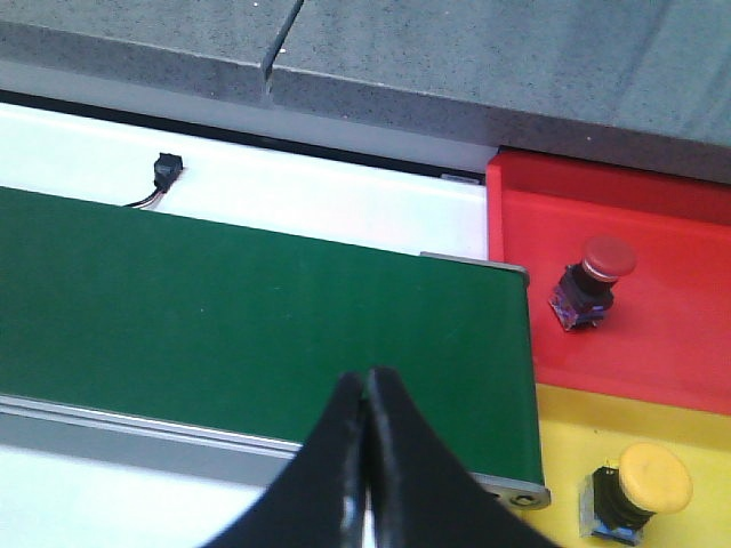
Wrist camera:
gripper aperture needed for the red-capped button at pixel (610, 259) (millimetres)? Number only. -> 35
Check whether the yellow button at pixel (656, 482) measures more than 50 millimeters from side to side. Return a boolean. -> False
